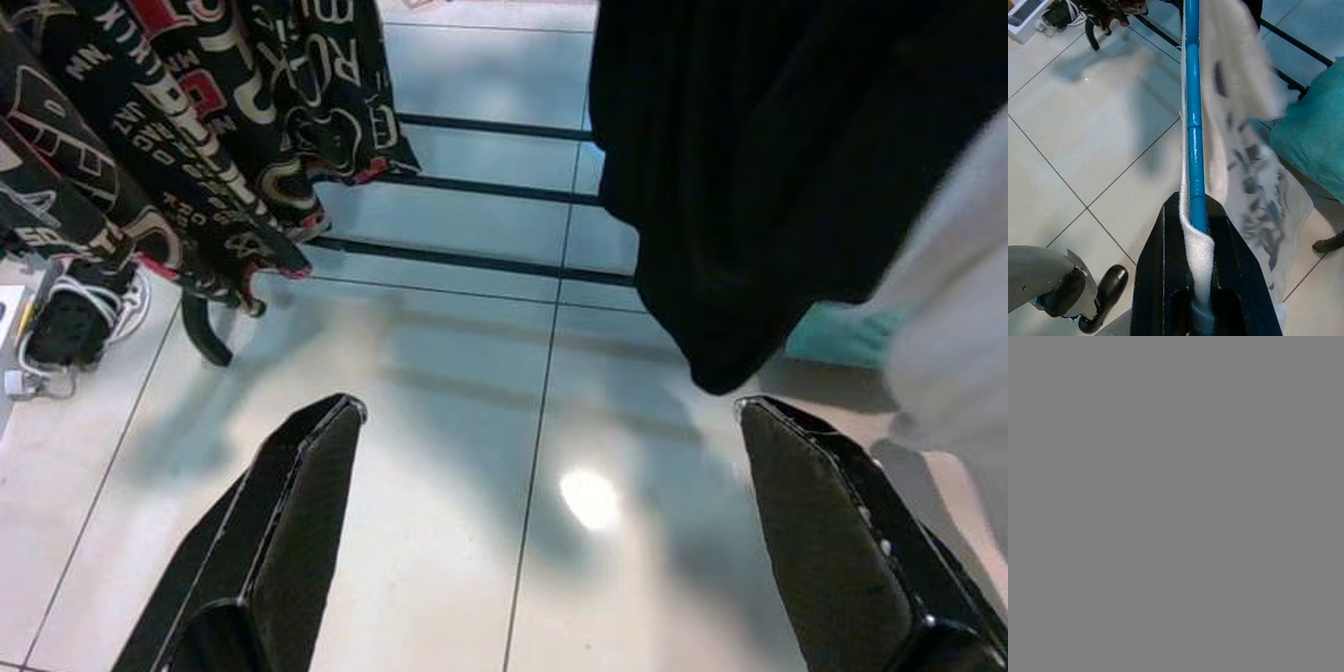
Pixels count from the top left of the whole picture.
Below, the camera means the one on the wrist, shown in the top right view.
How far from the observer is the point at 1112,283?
776 mm

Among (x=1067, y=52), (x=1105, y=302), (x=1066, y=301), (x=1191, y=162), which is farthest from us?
(x=1067, y=52)

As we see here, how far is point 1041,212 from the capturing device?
86.9 centimetres

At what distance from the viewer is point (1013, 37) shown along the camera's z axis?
1098 millimetres

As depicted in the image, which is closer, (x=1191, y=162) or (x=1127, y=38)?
(x=1191, y=162)

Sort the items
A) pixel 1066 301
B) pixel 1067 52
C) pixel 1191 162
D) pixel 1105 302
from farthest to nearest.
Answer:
pixel 1067 52 → pixel 1105 302 → pixel 1066 301 → pixel 1191 162

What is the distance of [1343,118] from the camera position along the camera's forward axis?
638 millimetres

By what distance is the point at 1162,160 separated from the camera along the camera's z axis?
855mm

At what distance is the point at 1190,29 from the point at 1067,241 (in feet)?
2.802

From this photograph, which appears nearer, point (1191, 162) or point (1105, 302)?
point (1191, 162)

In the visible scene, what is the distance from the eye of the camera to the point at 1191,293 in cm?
6.6

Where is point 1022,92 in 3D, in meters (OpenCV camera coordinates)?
(-0.572, -0.280, 1.020)

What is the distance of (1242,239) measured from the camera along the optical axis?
81mm

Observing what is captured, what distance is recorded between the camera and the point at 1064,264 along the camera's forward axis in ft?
1.468

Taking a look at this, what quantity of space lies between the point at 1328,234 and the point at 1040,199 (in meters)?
0.833

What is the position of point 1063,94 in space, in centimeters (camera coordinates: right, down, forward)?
(-40.1, -26.1, 98.5)

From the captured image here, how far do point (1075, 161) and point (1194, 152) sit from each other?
2.902ft

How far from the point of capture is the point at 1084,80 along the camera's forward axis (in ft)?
3.251

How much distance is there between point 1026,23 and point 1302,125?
1.076 meters

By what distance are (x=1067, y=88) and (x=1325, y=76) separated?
81.2 centimetres

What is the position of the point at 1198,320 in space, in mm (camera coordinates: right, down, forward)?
(5, 35, 66)

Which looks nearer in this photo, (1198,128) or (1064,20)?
(1198,128)

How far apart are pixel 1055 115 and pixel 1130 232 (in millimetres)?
492
